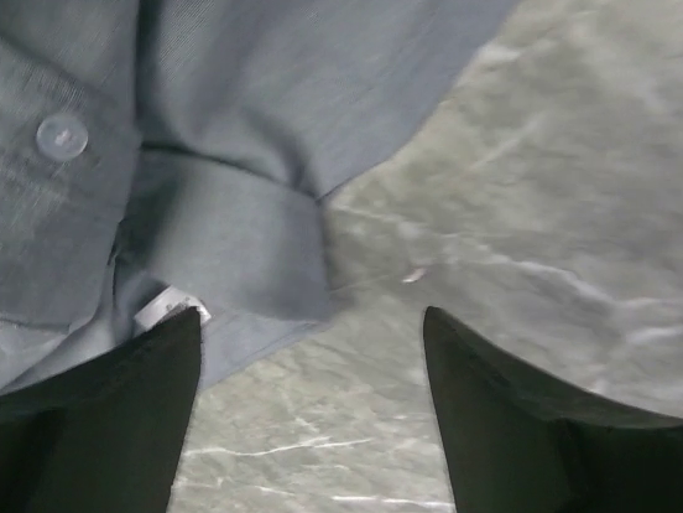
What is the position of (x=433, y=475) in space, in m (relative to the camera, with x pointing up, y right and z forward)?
(-0.112, 0.047, 0.250)

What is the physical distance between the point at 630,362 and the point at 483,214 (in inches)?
3.46

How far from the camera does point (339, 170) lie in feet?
0.584

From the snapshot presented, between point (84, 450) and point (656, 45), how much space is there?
0.175 meters

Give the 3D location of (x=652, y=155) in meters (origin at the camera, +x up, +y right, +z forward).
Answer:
(0.032, 0.099, 0.157)

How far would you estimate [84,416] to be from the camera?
0.256 feet

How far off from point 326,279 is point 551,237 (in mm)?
87

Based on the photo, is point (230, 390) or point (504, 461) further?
point (230, 390)

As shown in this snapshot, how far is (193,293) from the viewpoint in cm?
18.6

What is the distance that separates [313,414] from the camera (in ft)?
0.804

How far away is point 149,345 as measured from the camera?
110 millimetres

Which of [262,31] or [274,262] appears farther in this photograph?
[274,262]

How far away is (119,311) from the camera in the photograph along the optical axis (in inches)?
8.67

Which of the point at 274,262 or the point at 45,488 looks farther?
the point at 274,262

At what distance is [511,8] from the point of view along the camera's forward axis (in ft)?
0.473

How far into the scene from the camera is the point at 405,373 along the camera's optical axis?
8.69 inches

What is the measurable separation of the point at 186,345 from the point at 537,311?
134 millimetres

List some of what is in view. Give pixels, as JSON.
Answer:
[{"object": "small pale button", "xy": [62, 135]}]
